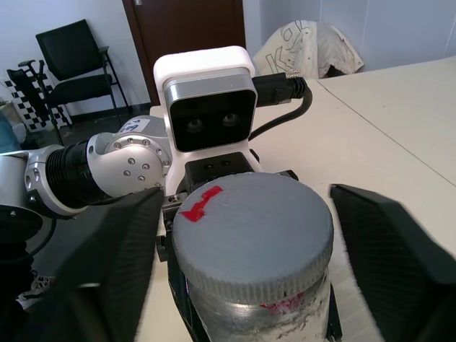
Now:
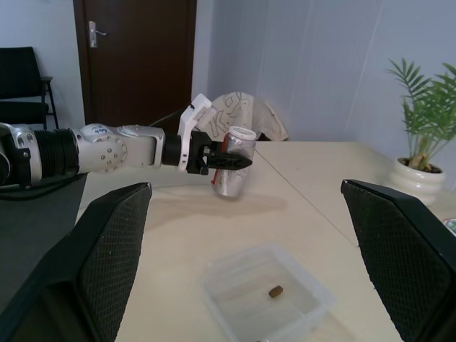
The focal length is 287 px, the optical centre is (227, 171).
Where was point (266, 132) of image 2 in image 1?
[336, 63]
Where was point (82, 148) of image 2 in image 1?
moved
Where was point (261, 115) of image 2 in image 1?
[328, 44]
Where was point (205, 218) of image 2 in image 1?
hidden
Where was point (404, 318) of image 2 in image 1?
on the gripper
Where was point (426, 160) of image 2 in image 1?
out of view
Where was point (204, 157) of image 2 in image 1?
moved
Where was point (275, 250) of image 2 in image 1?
hidden
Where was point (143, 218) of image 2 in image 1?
on the gripper
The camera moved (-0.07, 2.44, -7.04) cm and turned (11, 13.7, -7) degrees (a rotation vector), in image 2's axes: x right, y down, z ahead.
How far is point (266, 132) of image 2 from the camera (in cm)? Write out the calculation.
Match in image 1: (336, 63)
Lens distortion: small
Without the rotation = (336, 63) rotated by (-11, -13.7, 7) degrees = (267, 135)
Shift in y = 135 − 132 = 3 px, too small to triangulate
Estimated depth ≈ 130.5 cm
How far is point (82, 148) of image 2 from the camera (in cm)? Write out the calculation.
Match in image 1: it moved, so can't triangulate
Estimated depth ≈ 34.3 cm
